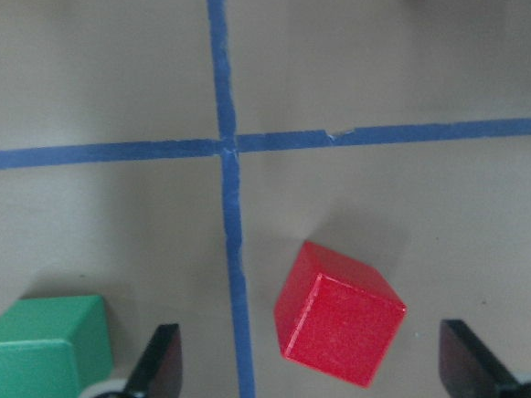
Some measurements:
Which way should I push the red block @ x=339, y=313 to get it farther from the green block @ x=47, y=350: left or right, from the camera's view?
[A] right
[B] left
A
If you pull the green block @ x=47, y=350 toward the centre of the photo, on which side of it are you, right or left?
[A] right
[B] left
A
